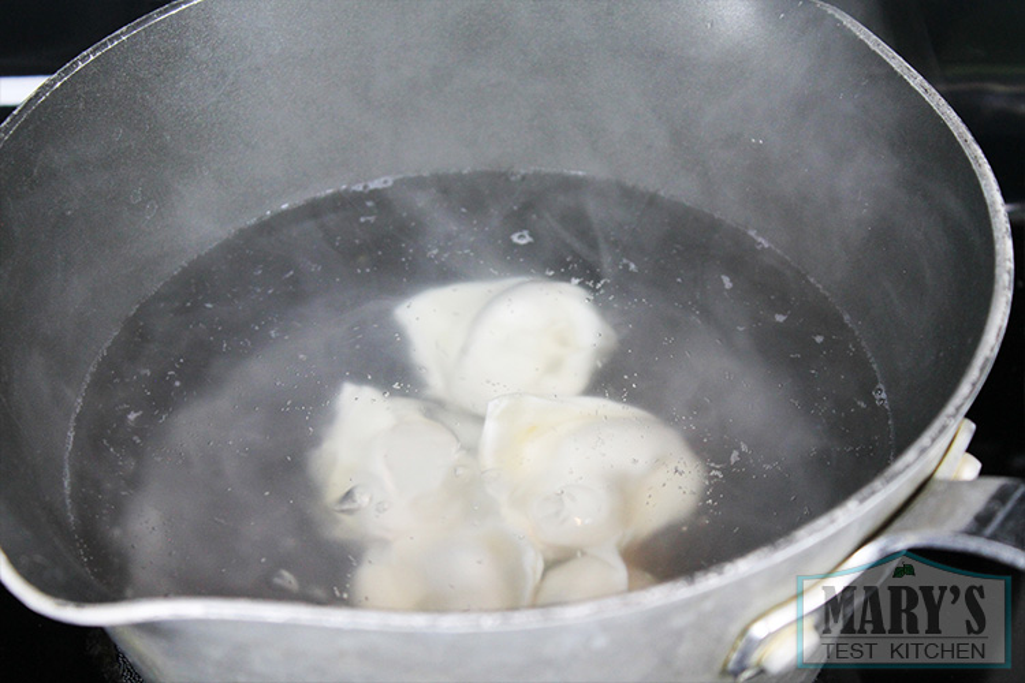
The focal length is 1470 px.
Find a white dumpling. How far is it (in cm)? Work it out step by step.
Location: (504, 339)
Endpoints: (409, 339), (614, 339)
Apparent size = 614 - 409 = 205 px
True size ≈ 4.7 cm
Depth = focal length · true size / apparent size = 1470 · 4.7 / 205 = 33.7 cm
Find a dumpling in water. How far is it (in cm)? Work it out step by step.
Location: (585, 471)
Endpoints: (481, 450), (700, 491)
Apparent size = √((700 - 481)² + (491 - 450)²) = 223 px
True size ≈ 4.7 cm
Depth = focal length · true size / apparent size = 1470 · 4.7 / 223 = 31.0 cm
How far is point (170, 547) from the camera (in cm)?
30.4
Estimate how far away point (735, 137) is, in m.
0.35
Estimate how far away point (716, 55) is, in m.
0.34
